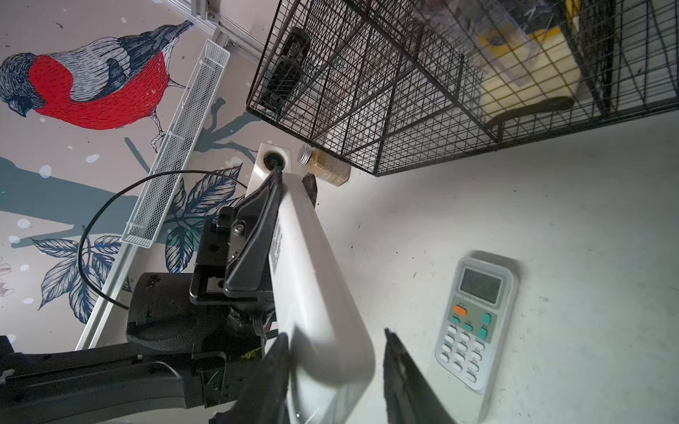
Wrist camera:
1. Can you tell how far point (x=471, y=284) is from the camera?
Maybe 9.4 inches.
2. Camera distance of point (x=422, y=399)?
I'd say 2.5 inches.
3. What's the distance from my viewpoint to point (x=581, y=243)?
Around 7.6 inches.
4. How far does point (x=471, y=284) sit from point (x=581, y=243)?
3.6 inches
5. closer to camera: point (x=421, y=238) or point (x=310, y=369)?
Going with point (x=310, y=369).
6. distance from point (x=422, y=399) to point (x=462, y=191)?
I'd say 10.9 inches.
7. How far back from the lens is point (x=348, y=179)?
Maybe 21.4 inches.
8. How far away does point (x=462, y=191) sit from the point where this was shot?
The depth is 11.6 inches.
